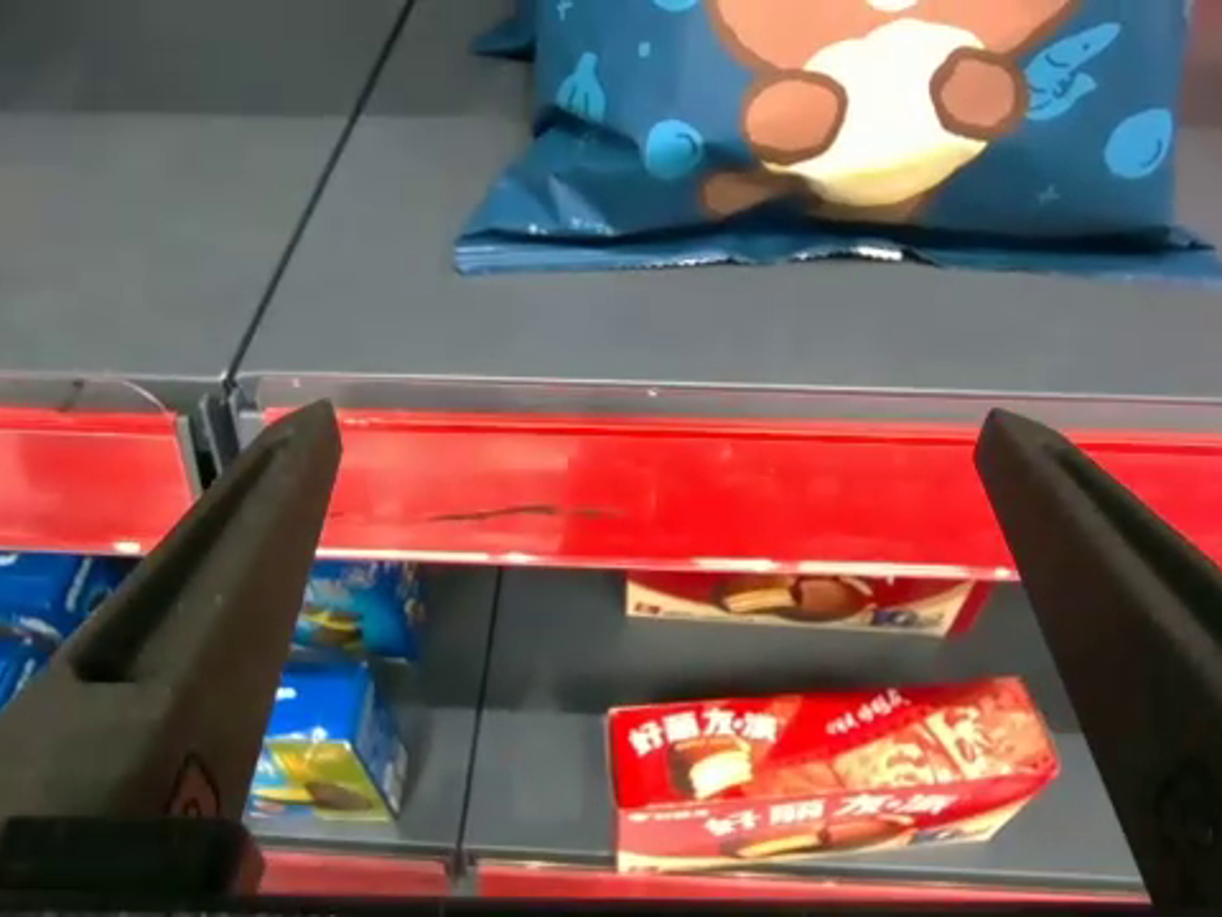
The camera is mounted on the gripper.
the red carton near column 798, row 775 depth value (cm) = 45.6
the red carton near column 798, row 775 tip-to-tip length (cm) = 24.7
